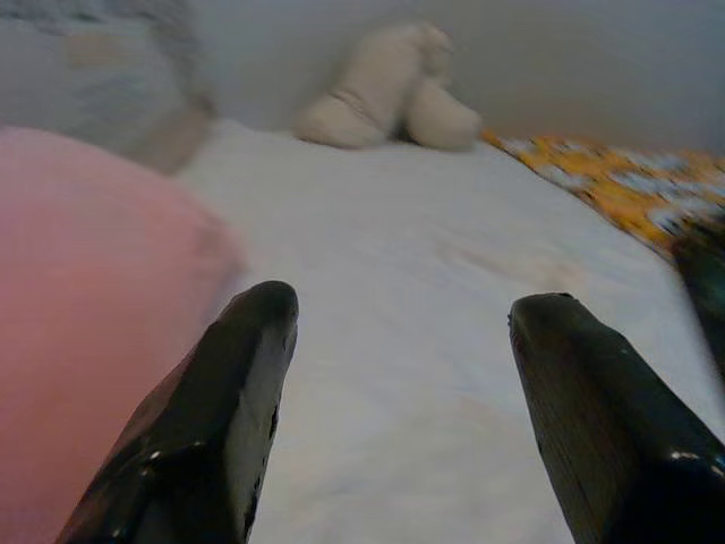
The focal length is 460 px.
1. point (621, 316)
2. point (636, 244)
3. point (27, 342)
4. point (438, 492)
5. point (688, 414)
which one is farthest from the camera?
point (636, 244)

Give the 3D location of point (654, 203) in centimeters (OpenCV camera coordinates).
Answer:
(58.3, -14.3, 93.1)

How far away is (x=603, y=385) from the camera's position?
0.217ft

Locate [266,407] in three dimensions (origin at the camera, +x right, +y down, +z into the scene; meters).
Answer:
(-0.017, 0.023, 0.079)

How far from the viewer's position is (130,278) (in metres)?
0.312

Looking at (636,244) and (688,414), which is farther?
(636,244)

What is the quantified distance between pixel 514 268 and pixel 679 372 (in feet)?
0.756

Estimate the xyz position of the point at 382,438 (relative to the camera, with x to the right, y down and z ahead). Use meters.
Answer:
(0.012, 0.127, 0.358)

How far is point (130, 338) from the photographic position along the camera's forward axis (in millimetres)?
285

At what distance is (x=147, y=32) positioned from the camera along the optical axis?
0.901 meters

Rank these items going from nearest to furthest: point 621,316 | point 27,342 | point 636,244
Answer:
point 27,342
point 621,316
point 636,244

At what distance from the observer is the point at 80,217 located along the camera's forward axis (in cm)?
32.2

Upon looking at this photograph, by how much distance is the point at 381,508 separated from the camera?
0.312m

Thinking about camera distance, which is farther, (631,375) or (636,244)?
(636,244)

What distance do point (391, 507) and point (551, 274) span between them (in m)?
0.414

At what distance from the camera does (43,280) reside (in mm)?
261

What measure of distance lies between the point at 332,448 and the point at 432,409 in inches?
3.68

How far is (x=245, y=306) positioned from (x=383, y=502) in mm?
274

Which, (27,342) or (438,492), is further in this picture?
(438,492)

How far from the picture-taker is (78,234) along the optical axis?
1.004 ft

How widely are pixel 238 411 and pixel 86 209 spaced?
33.4cm

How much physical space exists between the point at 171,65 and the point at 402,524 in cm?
103.5

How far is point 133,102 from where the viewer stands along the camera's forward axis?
0.829 meters
